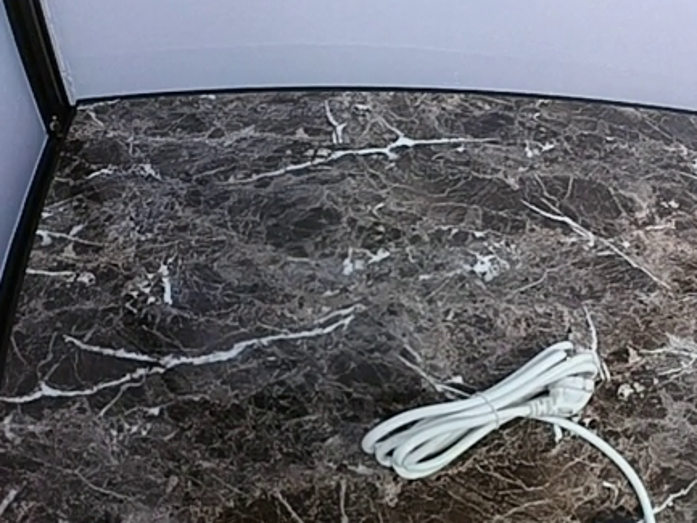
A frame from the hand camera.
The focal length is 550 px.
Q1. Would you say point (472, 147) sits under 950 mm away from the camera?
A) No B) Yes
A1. B

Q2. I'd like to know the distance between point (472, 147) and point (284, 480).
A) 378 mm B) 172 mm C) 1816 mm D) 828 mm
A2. A

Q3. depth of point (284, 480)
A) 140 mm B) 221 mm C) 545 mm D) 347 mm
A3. D

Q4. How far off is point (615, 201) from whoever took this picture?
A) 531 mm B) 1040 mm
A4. A

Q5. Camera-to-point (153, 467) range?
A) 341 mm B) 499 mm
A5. A

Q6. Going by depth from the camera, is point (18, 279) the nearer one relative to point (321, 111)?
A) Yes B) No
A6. A

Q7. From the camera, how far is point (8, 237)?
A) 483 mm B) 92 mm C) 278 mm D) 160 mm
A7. A

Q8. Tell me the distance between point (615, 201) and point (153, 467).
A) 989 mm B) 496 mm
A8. B

